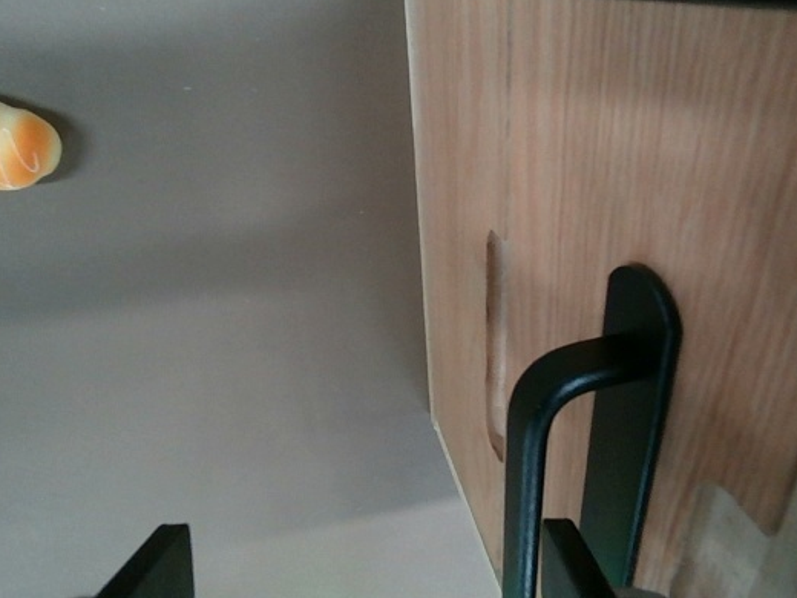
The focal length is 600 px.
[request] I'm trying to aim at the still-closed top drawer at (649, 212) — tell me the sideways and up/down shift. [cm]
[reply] Right by 6.9cm, up by 7.9cm
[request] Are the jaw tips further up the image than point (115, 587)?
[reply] Yes
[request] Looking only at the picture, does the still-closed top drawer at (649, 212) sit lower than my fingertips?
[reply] No
